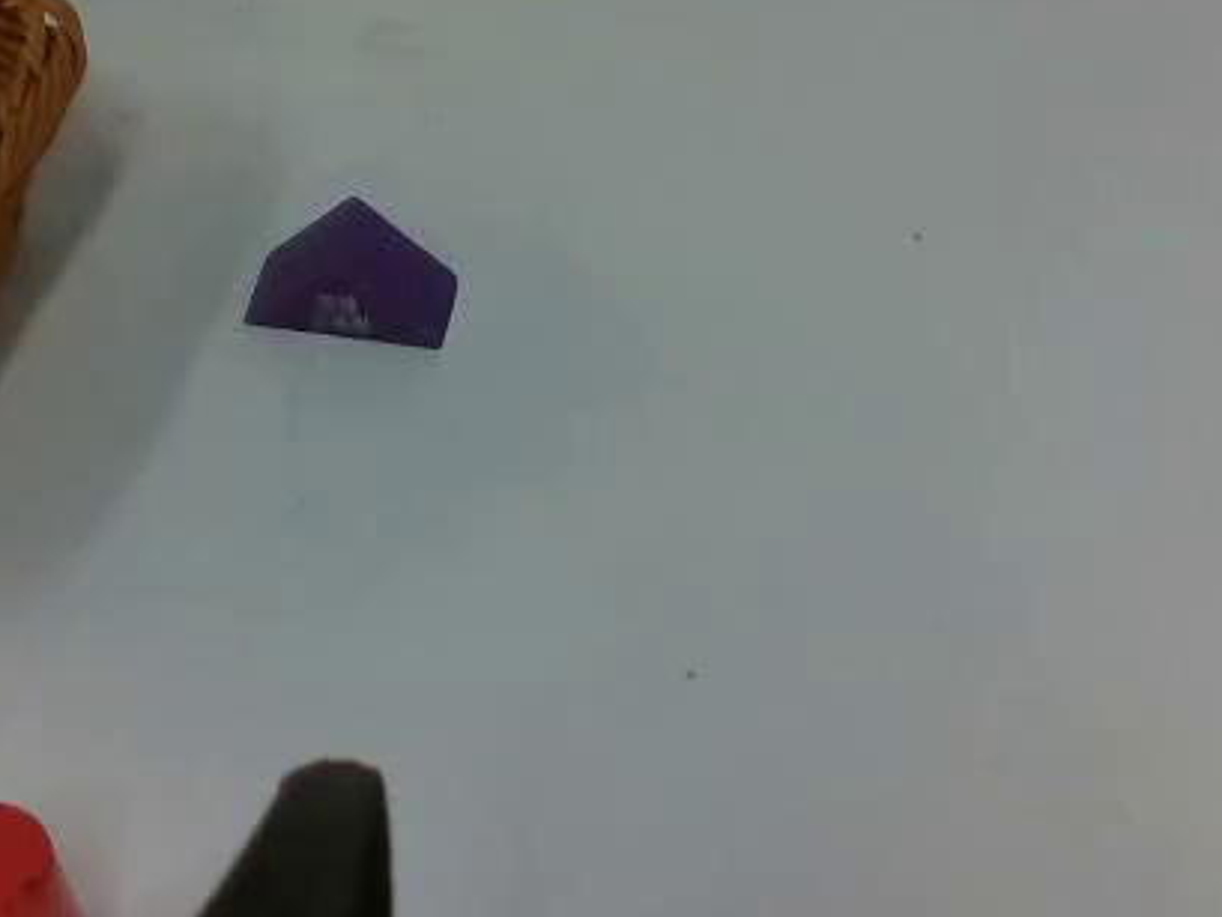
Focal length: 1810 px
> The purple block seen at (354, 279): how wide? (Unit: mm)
37 millimetres
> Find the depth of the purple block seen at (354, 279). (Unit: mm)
500 millimetres
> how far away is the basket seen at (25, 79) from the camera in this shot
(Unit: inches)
19.5 inches
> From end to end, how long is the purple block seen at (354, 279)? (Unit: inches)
2.1 inches
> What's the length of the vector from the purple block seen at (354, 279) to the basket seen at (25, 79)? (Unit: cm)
10.4 centimetres
